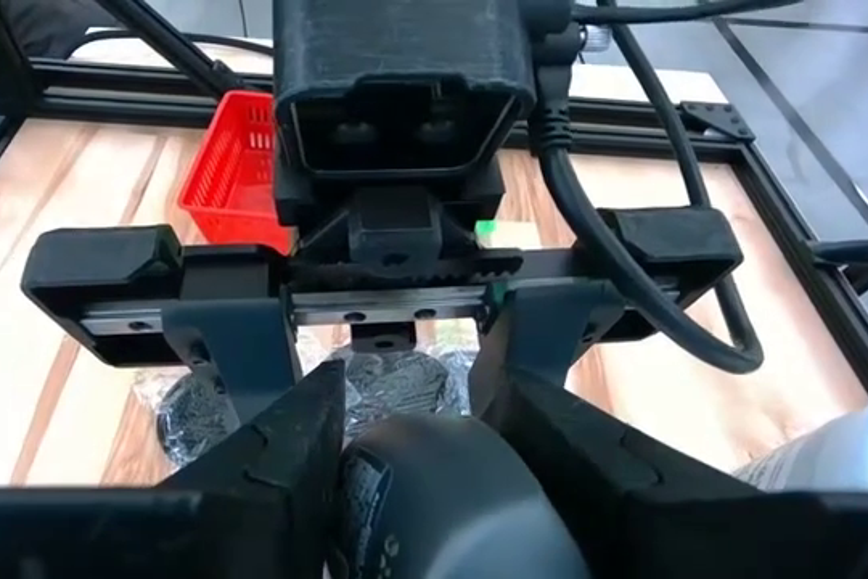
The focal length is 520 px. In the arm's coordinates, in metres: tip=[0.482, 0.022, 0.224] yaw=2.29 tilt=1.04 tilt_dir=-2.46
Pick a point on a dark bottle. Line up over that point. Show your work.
Dark bottle: pixel (438, 481)
Going straight down, the gripper lands: below the picture
Gap right in the picture ~ -0.004 m
Gap up in the picture ~ -0.030 m (measured parallel to the ground, though from here the point appears above the landing spot)
Picture right, in the arm's axes = (cos(yaw), sin(yaw)) = (cos(2.29), sin(2.29)) = (-0.659, 0.752)
Picture up, in the arm's axes = (-sin(yaw), cos(yaw)) = (-0.752, -0.659)
Move = gap right * picture right + gap up * picture up = -0.004 * (-0.659, 0.752) + (-0.030) * (-0.752, -0.659) = (0.025, 0.017) m
Goal = tip + move = (0.482, 0.022) + (0.025, 0.017) = (0.507, 0.039) m
Distance to move = sqrt(0.025**2 + 0.017**2) = 0.030 m
Lined up before the move (within 0.02 m)? 0.030 >= 0.02, so no
